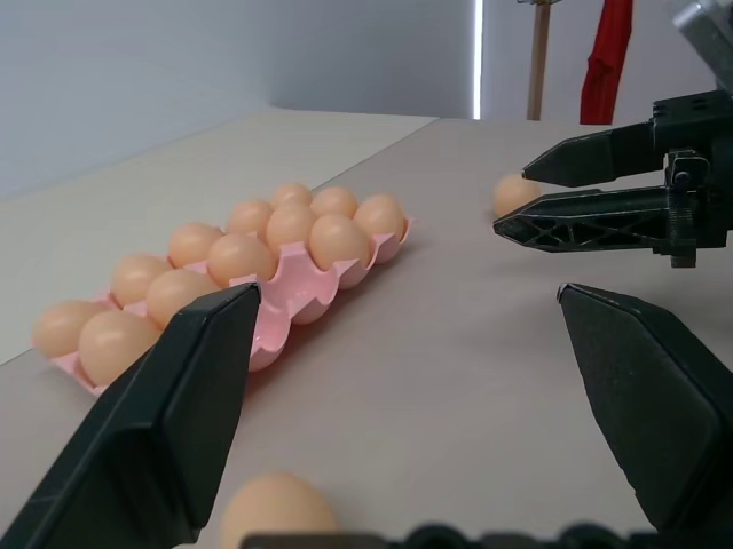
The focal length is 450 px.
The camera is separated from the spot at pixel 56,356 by 241 millimetres.
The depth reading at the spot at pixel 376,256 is 307 millimetres.
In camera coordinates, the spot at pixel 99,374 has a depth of 223 millimetres.
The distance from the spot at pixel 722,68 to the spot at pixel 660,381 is 145 millimetres.
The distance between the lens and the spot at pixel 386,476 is 192 millimetres.
